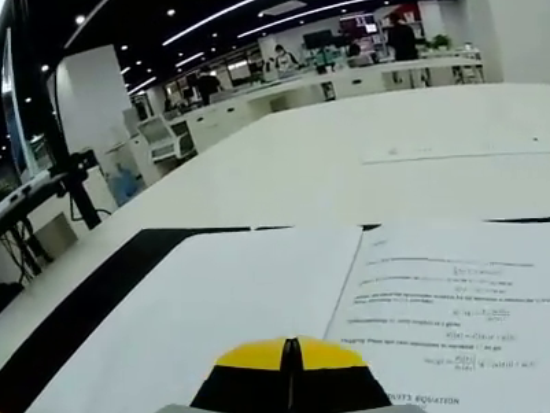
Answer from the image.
> What's the depth to pixel (x=302, y=146)?
48.9 cm.
> What is the Euclidean distance between pixel (x=402, y=52) and pixel (x=233, y=56)?
334.6 cm.
> Which lies at a shorter distance from the camera: pixel (x=301, y=117) or pixel (x=423, y=148)?
Pixel (x=423, y=148).
> How long would a straight line from pixel (x=70, y=89) to pixel (x=301, y=117) be?
434.4 cm.
> What is the distance between the camera and pixel (x=233, y=56)?
532.4 cm.
> Along the viewing direction, how far away is pixel (x=402, y=52)?
348.9 cm.
> Is the distance from the camera to pixel (x=70, y=89) greater than the distance to pixel (x=424, y=276)?
Yes.
